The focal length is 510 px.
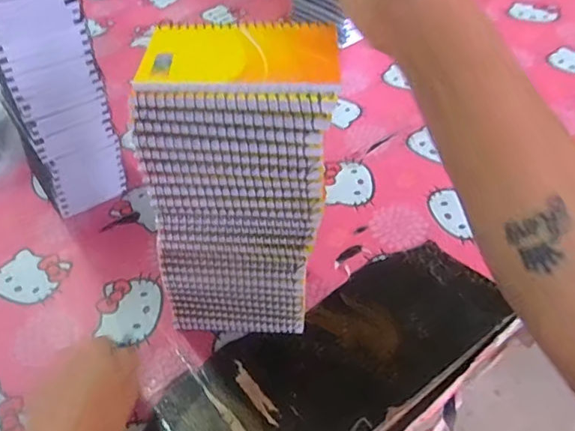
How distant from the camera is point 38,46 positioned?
0.46 meters

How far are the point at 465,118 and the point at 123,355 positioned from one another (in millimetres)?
301

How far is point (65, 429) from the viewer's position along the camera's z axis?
328mm

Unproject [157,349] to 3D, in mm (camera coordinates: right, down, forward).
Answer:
(-132, 135, 496)

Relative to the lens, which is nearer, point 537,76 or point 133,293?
point 133,293

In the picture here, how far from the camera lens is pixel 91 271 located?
1.832ft

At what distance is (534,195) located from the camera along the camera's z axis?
29.4cm

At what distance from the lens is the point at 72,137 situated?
54.6 cm

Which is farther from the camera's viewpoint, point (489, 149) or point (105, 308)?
point (105, 308)

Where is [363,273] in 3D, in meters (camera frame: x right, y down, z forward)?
(0.078, 0.064, 0.578)

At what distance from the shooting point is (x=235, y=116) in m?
0.32

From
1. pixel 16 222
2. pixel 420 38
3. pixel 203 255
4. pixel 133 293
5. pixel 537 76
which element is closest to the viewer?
pixel 420 38

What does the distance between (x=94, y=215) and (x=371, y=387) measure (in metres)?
0.38

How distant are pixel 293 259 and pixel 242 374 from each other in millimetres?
135

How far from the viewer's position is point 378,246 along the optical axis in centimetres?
60.5

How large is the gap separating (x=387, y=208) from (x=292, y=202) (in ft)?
0.95

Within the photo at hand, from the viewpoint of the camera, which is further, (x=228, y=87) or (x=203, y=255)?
(x=203, y=255)

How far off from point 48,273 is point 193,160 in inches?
12.21

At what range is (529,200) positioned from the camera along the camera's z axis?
0.29 m

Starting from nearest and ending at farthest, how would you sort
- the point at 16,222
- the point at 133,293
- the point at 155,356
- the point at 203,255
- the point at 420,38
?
the point at 420,38 < the point at 203,255 < the point at 155,356 < the point at 133,293 < the point at 16,222

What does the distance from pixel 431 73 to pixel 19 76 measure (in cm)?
38.7

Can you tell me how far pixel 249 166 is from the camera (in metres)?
0.35

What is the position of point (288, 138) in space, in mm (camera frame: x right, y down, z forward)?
(-1, -49, 327)
